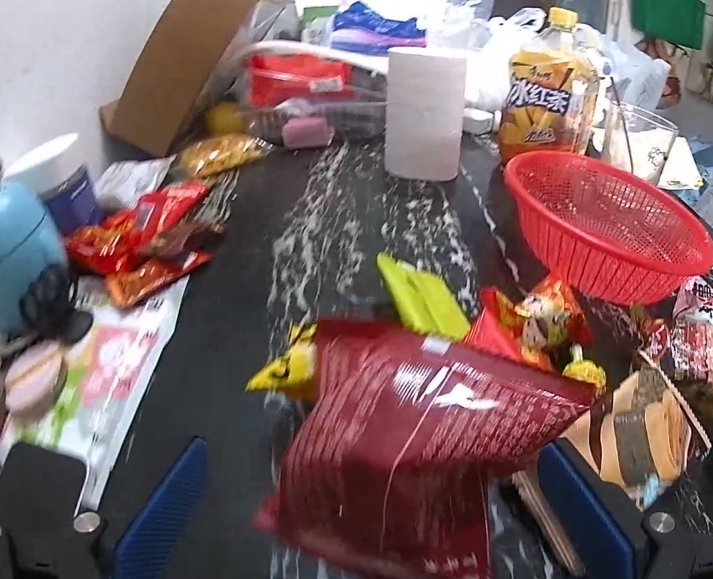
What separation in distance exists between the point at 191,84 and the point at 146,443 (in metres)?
0.382

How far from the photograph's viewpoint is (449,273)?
26.4cm

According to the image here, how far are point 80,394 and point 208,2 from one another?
15.39 inches

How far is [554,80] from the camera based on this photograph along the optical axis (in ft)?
1.050

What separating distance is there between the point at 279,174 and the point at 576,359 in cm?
32.9

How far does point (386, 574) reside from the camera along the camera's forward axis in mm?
117

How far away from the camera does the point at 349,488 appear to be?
0.111 metres

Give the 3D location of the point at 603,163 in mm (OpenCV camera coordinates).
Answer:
(226, -123, 302)

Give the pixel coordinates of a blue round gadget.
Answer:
(6, 257)

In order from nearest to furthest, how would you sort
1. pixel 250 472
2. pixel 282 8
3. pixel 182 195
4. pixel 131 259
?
pixel 250 472
pixel 131 259
pixel 182 195
pixel 282 8

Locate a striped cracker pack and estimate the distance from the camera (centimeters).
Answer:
[640,437], 13.2 centimeters

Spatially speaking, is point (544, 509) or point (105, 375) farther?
point (105, 375)

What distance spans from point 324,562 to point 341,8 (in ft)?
2.012

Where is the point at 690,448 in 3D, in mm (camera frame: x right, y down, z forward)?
(156, 70, 123)

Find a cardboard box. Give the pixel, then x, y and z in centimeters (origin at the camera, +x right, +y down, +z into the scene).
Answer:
(180, 64), at (-19.6, -25.5, 35.7)

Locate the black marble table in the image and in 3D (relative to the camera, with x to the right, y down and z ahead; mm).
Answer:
[322, 224], at (-28, -52, 314)

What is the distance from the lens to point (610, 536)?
0.058 m

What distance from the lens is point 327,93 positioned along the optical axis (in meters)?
0.455

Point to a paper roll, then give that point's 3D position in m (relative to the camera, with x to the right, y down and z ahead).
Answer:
(426, 112), at (0.062, -0.164, 0.334)

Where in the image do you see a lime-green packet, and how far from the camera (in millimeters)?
[425,302], 218 millimeters

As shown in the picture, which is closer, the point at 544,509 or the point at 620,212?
the point at 544,509

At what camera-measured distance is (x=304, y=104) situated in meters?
0.454

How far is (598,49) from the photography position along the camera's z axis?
0.444m
